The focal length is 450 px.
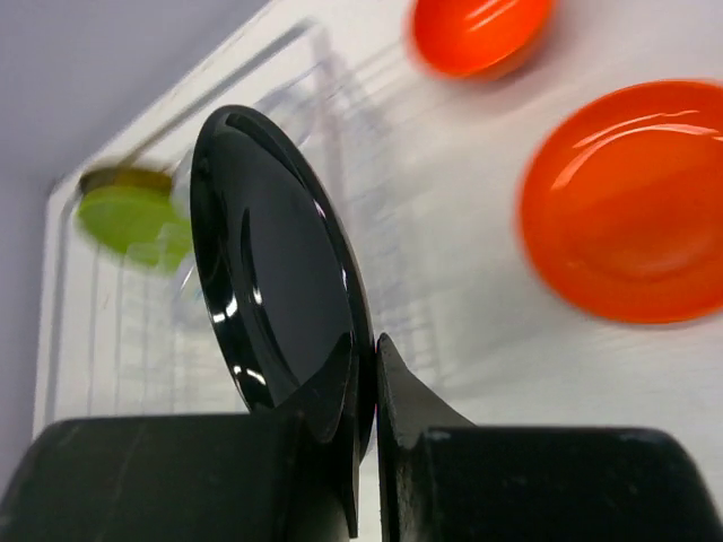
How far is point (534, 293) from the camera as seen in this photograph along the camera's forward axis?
30.9 centimetres

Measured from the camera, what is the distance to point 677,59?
0.929ft

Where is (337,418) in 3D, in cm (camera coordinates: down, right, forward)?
(2.5, -0.6, 8.0)

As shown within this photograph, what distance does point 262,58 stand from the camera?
54.2 cm

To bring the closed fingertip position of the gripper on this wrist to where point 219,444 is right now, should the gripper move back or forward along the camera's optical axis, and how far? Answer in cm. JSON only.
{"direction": "back", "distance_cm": 11.7}

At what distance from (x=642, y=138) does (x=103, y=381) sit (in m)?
0.687

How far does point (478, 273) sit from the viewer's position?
0.336m

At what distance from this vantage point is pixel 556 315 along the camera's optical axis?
0.979ft

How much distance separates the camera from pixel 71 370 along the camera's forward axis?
679mm

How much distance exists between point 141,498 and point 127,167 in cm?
45.2

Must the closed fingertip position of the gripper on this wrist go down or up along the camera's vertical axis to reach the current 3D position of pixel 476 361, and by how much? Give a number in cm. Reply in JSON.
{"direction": "down", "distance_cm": 4.3}

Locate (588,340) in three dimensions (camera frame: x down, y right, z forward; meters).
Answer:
(0.040, 0.140, 0.285)

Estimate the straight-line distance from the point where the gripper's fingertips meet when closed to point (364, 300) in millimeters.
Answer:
21

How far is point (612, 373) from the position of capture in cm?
27.4

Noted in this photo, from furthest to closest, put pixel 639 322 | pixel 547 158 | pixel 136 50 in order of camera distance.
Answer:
pixel 136 50 → pixel 547 158 → pixel 639 322

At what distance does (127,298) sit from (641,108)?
2.084 feet

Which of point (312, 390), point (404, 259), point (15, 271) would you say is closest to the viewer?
point (312, 390)

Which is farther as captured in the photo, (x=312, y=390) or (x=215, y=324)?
(x=215, y=324)

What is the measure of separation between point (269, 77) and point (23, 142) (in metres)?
0.530

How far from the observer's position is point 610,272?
280 millimetres

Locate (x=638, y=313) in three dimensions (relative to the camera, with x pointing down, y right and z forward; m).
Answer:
(0.021, 0.161, 0.265)

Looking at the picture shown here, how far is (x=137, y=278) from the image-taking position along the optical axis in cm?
61.7

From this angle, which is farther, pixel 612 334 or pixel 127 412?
pixel 127 412

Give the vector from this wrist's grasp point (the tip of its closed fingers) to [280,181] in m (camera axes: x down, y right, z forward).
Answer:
(-0.055, -0.033, 0.021)

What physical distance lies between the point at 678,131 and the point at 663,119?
12mm

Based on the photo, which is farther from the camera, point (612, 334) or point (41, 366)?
point (41, 366)

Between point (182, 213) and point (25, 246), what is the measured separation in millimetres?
665
